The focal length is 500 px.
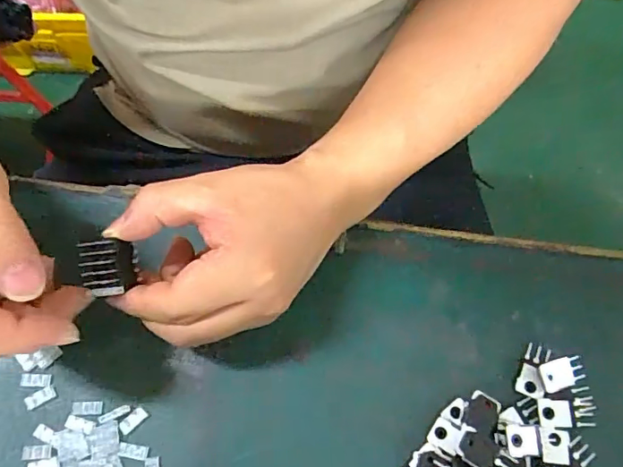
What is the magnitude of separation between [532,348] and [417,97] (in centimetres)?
16.3

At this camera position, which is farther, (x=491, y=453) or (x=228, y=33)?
(x=228, y=33)

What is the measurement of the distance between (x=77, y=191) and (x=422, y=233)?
0.228 meters

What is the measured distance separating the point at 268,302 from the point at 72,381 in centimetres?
13.5

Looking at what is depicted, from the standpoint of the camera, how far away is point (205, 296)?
0.763 ft

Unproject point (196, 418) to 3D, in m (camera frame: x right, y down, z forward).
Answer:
(-0.066, 0.105, 0.283)

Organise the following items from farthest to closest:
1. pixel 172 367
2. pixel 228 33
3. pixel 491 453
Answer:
pixel 228 33 → pixel 172 367 → pixel 491 453

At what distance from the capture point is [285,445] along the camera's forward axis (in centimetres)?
28.1

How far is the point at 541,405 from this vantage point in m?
0.278

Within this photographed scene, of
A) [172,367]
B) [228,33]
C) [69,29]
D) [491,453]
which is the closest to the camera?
[491,453]

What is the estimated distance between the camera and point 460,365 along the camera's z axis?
292 mm

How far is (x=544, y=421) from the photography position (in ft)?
0.899

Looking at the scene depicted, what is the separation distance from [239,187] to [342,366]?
0.122m

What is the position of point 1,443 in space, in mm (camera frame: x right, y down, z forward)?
(-172, 116, 274)

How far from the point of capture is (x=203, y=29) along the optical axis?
340mm

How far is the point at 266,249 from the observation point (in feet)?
0.768

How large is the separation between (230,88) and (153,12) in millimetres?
74

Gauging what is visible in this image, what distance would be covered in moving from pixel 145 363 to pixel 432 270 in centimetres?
18.3

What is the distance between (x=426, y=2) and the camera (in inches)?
13.37

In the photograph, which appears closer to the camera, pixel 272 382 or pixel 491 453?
pixel 491 453

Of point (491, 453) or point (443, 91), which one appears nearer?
point (491, 453)

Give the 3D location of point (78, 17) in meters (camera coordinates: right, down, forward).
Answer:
(-0.511, -0.473, 1.085)

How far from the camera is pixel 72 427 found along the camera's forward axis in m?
0.276
